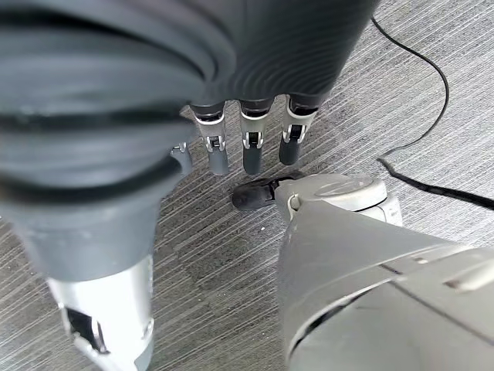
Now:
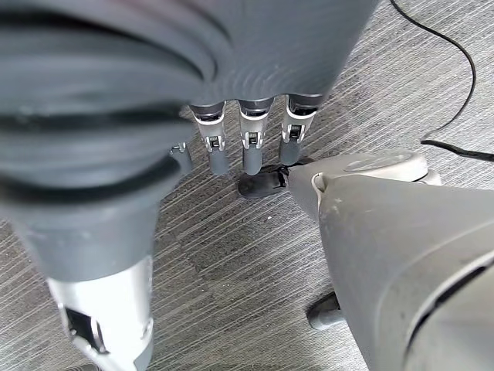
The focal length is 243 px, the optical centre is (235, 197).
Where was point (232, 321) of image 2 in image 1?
[229, 330]
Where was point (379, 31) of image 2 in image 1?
[363, 51]
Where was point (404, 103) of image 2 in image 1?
[389, 119]
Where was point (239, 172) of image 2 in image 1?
[233, 186]
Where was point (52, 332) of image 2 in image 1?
[54, 343]
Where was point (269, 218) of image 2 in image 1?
[263, 229]
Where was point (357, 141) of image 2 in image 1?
[345, 154]
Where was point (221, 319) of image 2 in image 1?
[217, 328]
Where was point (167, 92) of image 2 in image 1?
on the gripper
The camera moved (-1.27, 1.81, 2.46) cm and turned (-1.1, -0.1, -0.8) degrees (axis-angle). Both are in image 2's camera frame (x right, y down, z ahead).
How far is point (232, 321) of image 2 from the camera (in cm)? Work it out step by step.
Same point in image 1: (229, 330)
Lens distortion: small
With the camera's turn undone = (229, 330) rotated by (1.1, 0.1, 0.8) degrees = (228, 324)
Parallax in x = 228 − 232 = -4 px, too small to triangulate
Depth ≈ 64.1 cm
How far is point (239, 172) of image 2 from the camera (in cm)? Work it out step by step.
Same point in image 1: (233, 186)
Lens distortion: small
With the camera's turn undone = (233, 186) rotated by (1.1, 0.1, 0.8) degrees = (234, 181)
Parallax in y = 181 − 172 = 9 px, too small to triangulate
Depth ≈ 57.9 cm
